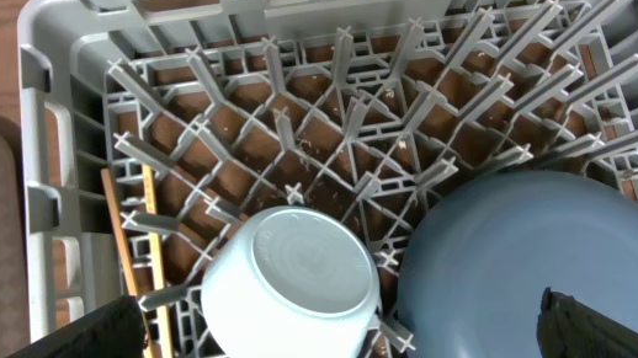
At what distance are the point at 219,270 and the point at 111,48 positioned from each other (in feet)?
0.711

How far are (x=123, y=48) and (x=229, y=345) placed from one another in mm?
260

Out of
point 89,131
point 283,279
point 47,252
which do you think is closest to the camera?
point 283,279

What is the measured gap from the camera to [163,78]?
36.2cm

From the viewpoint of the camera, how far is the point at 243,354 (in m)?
0.229

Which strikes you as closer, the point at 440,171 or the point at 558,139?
the point at 440,171

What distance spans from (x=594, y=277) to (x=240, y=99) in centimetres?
30.1

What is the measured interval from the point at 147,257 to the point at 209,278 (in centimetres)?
10.6

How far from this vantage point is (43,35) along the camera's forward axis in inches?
11.27

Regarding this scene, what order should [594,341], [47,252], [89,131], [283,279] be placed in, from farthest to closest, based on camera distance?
1. [89,131]
2. [47,252]
3. [283,279]
4. [594,341]

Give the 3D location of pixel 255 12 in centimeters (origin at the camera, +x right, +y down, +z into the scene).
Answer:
(-5.2, -13.6, 33.0)

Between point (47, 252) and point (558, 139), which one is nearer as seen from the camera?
point (47, 252)

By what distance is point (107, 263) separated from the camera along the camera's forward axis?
31.2 centimetres

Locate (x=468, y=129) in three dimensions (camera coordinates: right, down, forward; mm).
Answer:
(134, -44, 352)

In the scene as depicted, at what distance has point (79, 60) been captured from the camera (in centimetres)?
32.3

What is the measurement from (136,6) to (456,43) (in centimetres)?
25.7

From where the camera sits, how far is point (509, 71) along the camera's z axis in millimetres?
363

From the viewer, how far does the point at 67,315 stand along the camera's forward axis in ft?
0.897

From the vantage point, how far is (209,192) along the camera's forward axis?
0.341m

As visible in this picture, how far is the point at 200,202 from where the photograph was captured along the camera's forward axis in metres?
0.344

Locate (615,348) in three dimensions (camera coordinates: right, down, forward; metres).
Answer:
(0.051, 0.029, 0.066)

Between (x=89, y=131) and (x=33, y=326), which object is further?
(x=89, y=131)

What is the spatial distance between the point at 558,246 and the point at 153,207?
0.299 metres
